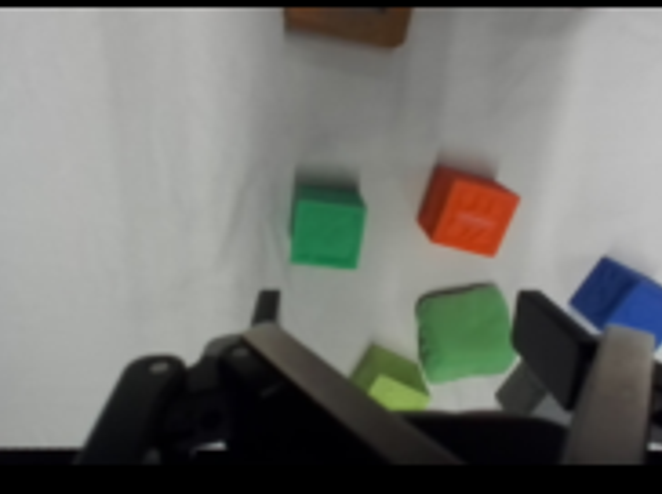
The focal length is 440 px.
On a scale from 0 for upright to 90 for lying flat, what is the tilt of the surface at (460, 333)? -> Roughly 47°
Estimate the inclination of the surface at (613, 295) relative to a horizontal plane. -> Roughly 85°
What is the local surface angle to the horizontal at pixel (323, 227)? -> Roughly 1°
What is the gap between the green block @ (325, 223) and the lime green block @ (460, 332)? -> Roughly 91 mm
